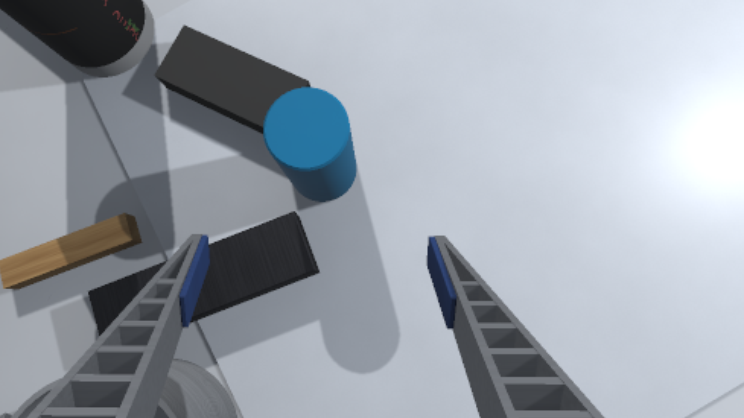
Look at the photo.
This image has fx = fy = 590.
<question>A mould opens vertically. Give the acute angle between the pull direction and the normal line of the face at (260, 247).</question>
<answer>about 0°</answer>
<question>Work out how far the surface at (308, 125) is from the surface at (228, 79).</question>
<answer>about 9 centimeters</answer>
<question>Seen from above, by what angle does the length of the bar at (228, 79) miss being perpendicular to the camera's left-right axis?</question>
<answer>about 59°</answer>
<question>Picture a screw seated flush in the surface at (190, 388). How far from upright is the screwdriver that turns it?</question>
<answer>about 89°</answer>
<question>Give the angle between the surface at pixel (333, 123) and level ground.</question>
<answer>about 0°</answer>
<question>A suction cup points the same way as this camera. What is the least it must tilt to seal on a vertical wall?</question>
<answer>about 81°</answer>
